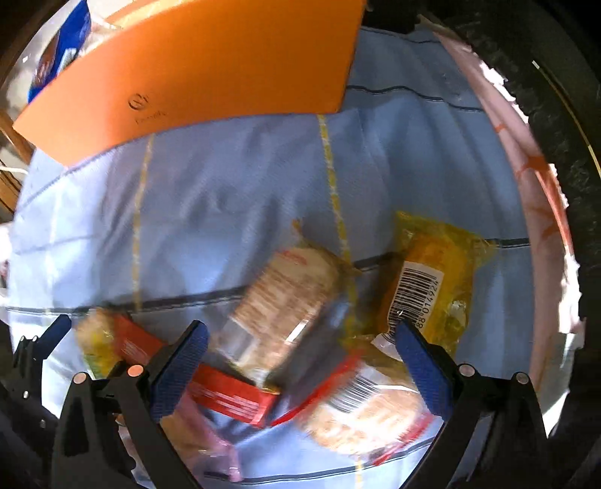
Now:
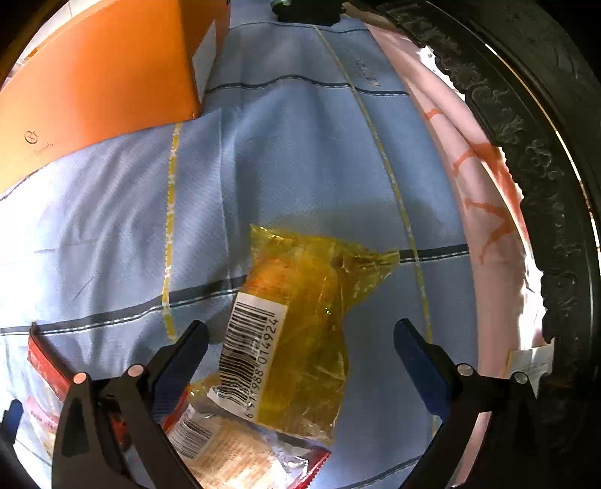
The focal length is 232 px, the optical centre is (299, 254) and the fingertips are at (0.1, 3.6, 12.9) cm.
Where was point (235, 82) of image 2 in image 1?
[359, 85]
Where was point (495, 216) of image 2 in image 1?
[546, 218]
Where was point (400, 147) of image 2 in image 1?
[484, 157]
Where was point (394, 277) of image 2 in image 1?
[493, 258]
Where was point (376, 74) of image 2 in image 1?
[457, 90]
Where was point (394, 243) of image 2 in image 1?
[488, 233]
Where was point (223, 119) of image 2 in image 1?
[361, 119]
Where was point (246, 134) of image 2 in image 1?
[383, 133]
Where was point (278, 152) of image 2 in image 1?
[408, 155]
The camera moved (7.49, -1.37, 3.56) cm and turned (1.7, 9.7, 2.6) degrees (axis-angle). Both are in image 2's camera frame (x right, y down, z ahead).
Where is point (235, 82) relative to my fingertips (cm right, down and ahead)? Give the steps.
In image 1: (359, 85)
Lens distortion: too large to triangulate
Depth ~ 15.8 cm
Right of the camera ~ -5.7 cm
Down from the camera ~ -15.3 cm
Offset = (right, down, depth) - fingertips = (-5.7, -15.3, 15.8) - (0.1, 3.6, 12.9) = (-5.8, -18.9, 2.9) cm
Would closing now pinch that exact spot? no
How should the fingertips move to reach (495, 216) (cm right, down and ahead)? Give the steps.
In image 1: (546, 218)
Lens distortion: too large to triangulate
Depth ~ 17.3 cm
Right of the camera ~ 20.2 cm
Down from the camera ~ -4.0 cm
Offset = (right, down, depth) - fingertips = (20.2, -4.0, 17.3) - (0.1, 3.6, 12.9) = (20.1, -7.6, 4.4) cm
Would closing now pinch that exact spot? no
